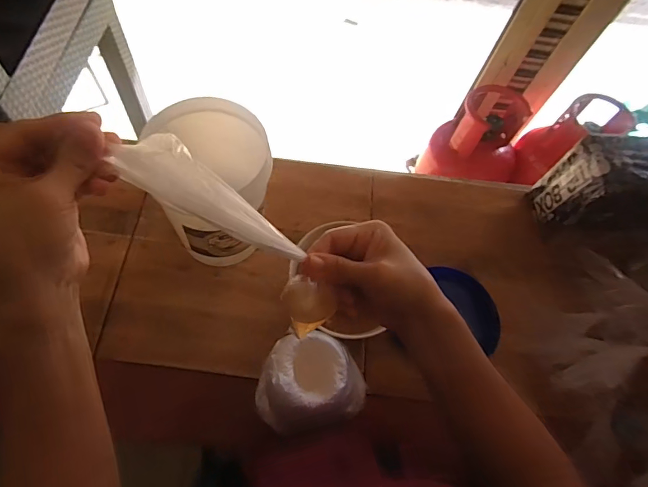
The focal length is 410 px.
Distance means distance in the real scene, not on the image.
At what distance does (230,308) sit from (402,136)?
1612 mm

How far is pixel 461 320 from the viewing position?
343 millimetres

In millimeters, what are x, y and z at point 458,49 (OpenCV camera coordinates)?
(682, -991, 2173)

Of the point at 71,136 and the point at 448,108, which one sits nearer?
the point at 71,136

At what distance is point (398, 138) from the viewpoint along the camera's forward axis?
6.736 feet

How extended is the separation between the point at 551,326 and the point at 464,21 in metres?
2.119

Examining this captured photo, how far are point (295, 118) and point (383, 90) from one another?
1.512 feet

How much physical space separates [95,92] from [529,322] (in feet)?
5.875

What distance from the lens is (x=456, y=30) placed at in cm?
223.2

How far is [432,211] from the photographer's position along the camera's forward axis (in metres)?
0.770

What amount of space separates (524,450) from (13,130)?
421 millimetres

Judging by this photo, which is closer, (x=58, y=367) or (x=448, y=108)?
(x=58, y=367)

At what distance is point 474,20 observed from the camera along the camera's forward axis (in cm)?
227.4

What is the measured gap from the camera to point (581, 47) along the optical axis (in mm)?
1268

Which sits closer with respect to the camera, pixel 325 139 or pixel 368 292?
pixel 368 292

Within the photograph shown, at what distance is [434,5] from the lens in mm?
2303

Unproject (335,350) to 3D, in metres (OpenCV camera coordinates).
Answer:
(0.013, 0.138, 0.530)

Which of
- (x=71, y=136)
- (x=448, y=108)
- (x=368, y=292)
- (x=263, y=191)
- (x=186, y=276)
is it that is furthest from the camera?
(x=448, y=108)

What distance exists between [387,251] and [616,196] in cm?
50.5

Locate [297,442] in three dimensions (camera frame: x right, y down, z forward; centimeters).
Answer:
(-3.5, 25.3, 52.1)

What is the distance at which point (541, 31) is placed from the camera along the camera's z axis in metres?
1.215

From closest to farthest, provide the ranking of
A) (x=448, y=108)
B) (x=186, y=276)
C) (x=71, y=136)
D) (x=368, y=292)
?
(x=71, y=136) → (x=368, y=292) → (x=186, y=276) → (x=448, y=108)

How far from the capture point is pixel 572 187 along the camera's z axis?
67.3 centimetres
